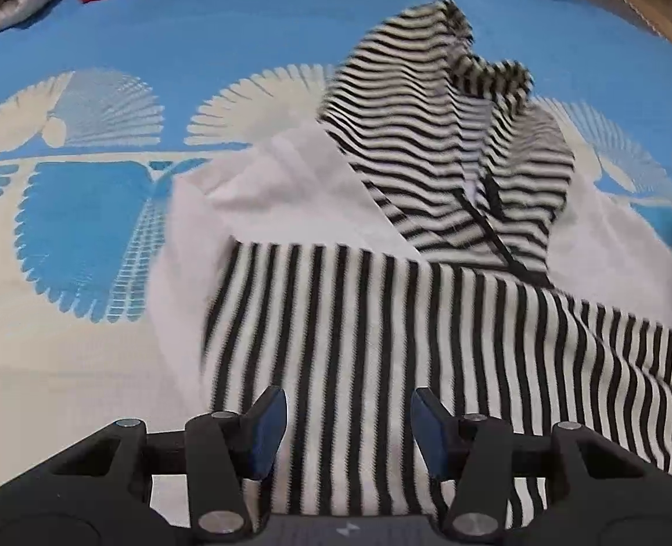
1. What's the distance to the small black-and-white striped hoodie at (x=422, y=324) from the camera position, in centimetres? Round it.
28 centimetres from the camera.
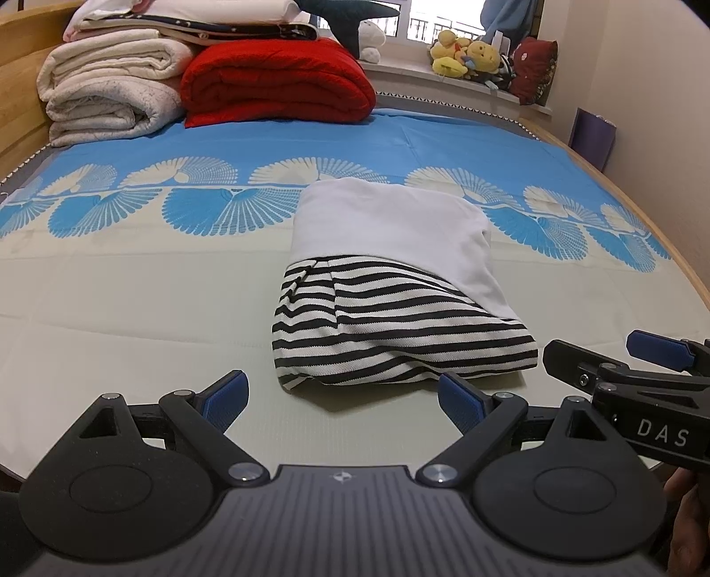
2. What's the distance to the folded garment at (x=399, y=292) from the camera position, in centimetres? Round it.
30 centimetres from the camera.
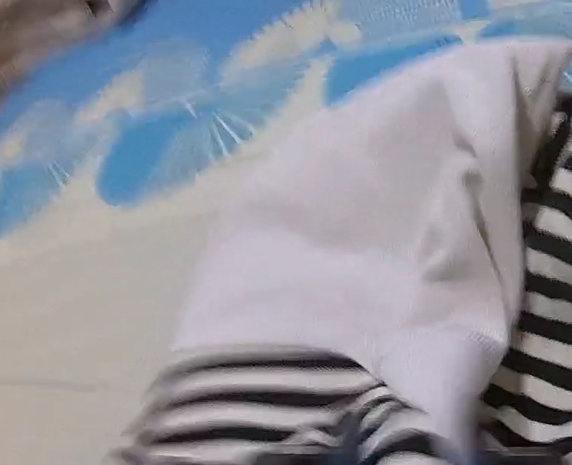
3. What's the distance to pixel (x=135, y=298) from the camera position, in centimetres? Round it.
46 centimetres from the camera.
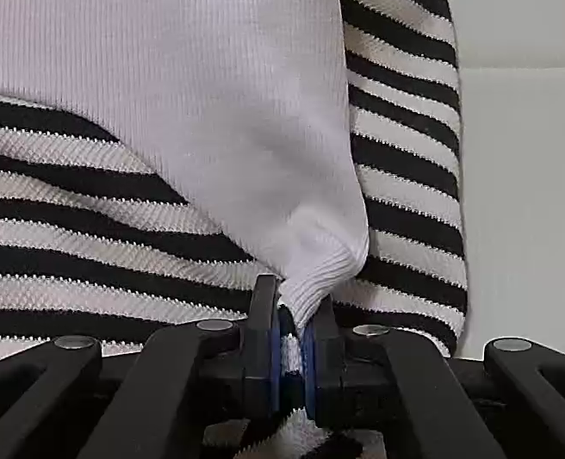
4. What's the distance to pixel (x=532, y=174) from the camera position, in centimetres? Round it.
20 centimetres from the camera.
